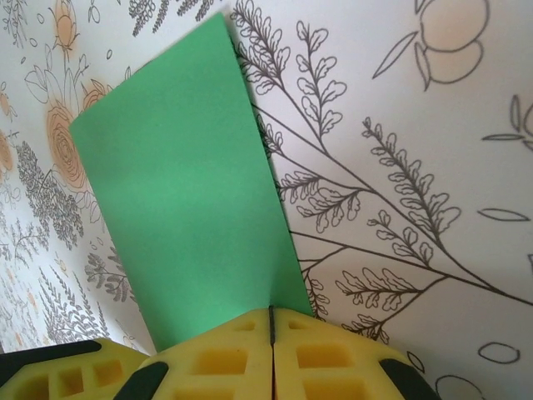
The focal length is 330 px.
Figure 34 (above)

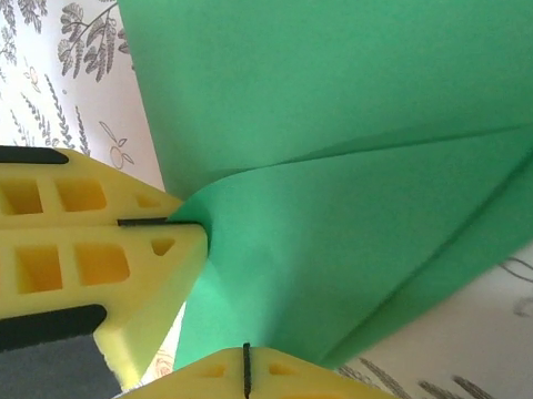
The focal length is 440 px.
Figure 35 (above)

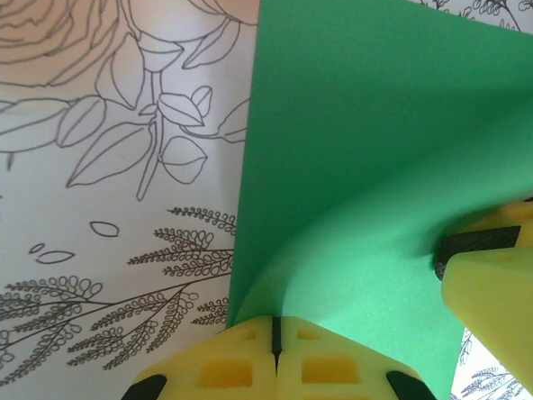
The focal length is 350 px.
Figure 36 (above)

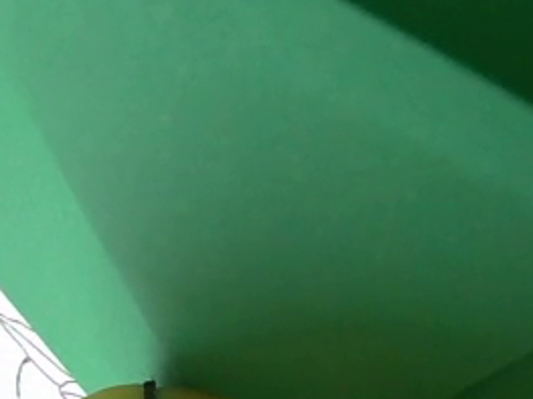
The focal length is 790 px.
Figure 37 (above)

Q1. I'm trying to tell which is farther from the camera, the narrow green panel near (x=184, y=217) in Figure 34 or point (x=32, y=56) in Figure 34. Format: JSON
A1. {"value": "point (x=32, y=56) in Figure 34"}

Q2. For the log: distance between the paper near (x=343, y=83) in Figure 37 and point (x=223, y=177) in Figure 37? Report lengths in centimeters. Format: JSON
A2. {"value_cm": 1.6}

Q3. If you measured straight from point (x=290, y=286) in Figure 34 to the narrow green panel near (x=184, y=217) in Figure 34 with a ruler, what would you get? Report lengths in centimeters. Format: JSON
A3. {"value_cm": 4.3}

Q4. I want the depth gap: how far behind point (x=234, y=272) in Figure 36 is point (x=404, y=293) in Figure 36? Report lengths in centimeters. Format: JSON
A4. {"value_cm": 2.7}

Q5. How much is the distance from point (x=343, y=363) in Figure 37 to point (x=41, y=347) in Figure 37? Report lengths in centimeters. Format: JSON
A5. {"value_cm": 5.7}

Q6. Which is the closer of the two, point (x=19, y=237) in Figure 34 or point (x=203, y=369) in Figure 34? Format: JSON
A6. {"value": "point (x=203, y=369) in Figure 34"}

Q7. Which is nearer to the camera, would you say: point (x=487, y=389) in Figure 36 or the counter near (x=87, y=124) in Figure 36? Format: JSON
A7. {"value": "counter near (x=87, y=124) in Figure 36"}

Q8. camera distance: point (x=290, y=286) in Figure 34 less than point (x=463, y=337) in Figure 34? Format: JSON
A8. {"value": false}

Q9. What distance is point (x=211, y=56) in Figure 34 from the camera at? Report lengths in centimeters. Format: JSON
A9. {"value_cm": 8.0}

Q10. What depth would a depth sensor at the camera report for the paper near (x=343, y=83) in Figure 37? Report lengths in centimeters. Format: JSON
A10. {"value_cm": 5.8}

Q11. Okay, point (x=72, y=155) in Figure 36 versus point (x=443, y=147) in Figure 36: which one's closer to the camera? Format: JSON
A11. {"value": "point (x=72, y=155) in Figure 36"}

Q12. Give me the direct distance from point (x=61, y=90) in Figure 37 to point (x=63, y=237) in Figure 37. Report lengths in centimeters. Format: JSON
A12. {"value_cm": 2.0}

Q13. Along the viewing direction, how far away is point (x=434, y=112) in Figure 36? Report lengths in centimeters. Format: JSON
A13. {"value_cm": 9.4}

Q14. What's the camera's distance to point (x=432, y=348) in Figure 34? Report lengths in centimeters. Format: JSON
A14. {"value_cm": 6.6}

